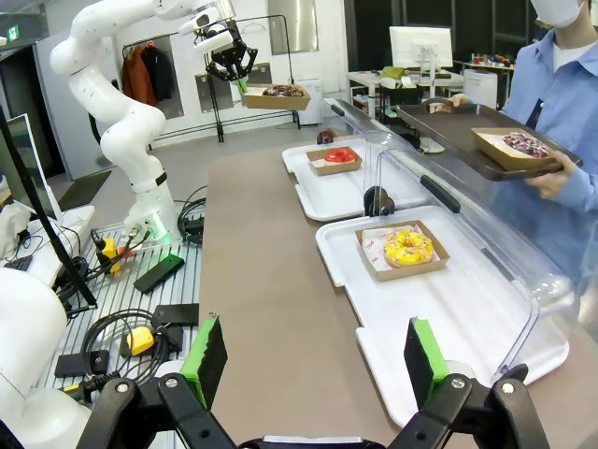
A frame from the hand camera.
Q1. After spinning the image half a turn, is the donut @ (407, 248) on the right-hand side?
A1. no

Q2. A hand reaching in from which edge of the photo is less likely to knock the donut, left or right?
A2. left

